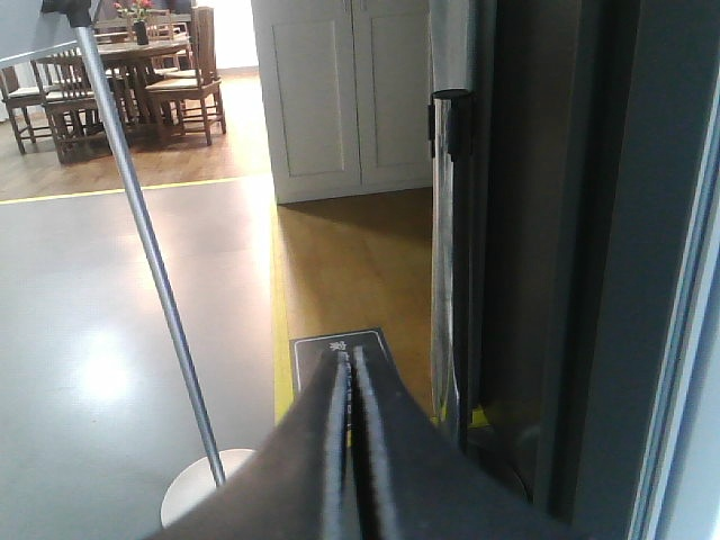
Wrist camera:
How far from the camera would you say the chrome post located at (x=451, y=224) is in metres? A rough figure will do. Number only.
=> 1.0
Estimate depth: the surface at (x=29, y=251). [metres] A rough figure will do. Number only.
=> 2.6
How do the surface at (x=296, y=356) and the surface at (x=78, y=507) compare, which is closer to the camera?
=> surface at (x=78, y=507)
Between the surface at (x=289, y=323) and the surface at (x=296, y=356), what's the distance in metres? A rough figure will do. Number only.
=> 0.2
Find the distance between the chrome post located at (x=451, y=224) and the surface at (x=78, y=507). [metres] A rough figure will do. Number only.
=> 1.0
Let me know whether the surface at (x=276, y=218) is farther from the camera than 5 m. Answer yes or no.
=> no
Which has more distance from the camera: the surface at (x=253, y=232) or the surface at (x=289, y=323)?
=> surface at (x=253, y=232)
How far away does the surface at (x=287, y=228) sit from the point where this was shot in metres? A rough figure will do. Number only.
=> 2.6
